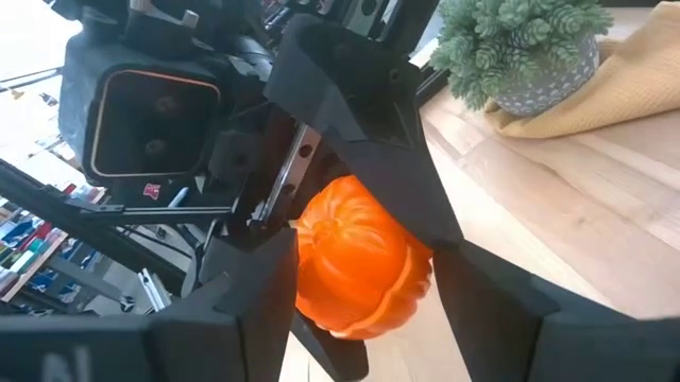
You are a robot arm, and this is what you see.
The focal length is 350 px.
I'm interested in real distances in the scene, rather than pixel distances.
The straight-line distance between the spot at x=329, y=75 and the spot at x=211, y=62 is 5.6 centimeters.
Of the pair the spot at x=53, y=243 and the spot at x=216, y=248, the one farther out is the spot at x=53, y=243.
Relative to the camera, the spot at x=237, y=292 sits at a depth of 6.3 centimeters.
The real-world distance between the spot at x=216, y=248 and the spot at x=286, y=165 is approximately 5.2 centimeters.
The spot at x=211, y=62 has a depth from the camera of 14.1 centimeters.
